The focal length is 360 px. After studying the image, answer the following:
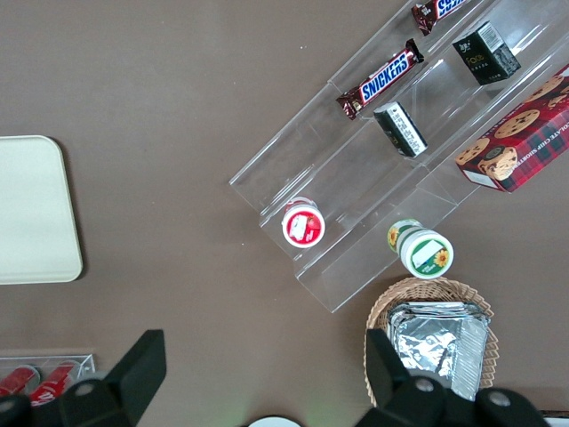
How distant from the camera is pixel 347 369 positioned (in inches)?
26.84

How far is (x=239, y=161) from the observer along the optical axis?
588mm

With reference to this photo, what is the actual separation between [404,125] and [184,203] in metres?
0.379

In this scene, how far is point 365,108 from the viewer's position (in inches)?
20.96

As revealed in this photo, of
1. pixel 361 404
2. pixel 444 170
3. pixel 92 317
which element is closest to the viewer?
pixel 444 170

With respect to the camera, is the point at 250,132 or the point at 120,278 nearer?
the point at 250,132

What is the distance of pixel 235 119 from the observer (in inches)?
22.53

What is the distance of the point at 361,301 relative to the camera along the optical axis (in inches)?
25.74

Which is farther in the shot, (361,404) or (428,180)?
(361,404)

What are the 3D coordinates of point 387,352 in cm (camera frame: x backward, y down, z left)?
(-12.0, 4.8, -3.3)

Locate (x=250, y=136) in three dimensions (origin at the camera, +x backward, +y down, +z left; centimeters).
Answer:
(-57.9, -12.2, 6.5)

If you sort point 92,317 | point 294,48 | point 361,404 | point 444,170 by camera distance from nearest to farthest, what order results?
point 444,170
point 294,48
point 92,317
point 361,404

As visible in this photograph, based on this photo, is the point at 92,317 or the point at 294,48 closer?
the point at 294,48

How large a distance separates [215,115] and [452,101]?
14.98 inches

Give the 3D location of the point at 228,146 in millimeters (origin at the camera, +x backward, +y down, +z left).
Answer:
(-583, -107, 101)

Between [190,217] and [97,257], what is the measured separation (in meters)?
0.185

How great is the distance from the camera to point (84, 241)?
0.620 metres

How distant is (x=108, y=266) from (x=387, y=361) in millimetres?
630

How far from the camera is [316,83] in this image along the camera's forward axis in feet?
1.842

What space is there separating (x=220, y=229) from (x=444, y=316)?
395 mm

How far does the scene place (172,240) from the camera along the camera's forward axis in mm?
619

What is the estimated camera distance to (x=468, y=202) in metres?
0.608

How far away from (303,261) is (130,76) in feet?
1.316
